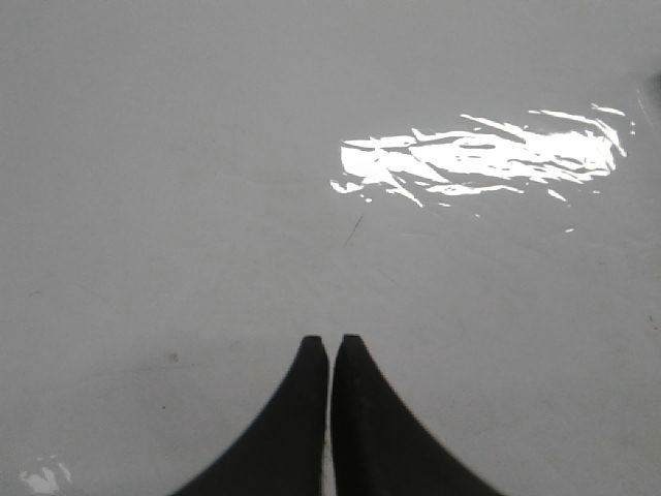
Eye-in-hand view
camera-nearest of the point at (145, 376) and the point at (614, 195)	point at (145, 376)
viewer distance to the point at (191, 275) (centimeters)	20.5
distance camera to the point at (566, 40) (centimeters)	24.9
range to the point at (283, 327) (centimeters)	19.8
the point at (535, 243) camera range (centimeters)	21.2
